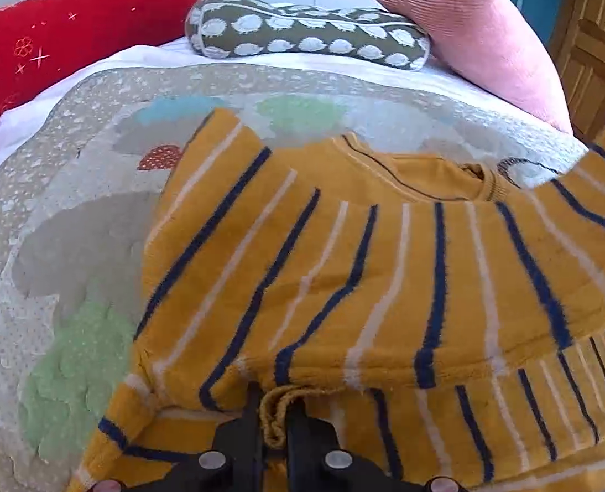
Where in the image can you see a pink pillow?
(460, 25)

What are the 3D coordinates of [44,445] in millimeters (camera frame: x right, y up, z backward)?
(-115, -84, -99)

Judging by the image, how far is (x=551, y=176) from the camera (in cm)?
31.9

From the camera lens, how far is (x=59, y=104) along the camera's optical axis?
320 mm

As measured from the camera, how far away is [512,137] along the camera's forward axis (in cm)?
37.8

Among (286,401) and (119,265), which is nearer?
(286,401)

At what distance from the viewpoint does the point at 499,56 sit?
402 mm

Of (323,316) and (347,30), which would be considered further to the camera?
(347,30)

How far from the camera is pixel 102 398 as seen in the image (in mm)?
123

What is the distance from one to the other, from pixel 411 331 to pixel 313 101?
0.297 meters

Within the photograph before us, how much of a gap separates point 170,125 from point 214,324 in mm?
237

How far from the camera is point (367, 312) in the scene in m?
0.126

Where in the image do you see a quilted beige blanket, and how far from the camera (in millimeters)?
(1, 319), 139 millimeters

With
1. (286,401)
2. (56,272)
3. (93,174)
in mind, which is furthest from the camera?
(93,174)

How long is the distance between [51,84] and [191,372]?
542 mm

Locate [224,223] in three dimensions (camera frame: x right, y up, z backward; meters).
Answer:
(-0.036, 0.011, -0.155)

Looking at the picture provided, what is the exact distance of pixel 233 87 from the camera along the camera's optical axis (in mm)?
354

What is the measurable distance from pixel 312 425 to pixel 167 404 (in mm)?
66

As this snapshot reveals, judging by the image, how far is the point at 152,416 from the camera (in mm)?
116
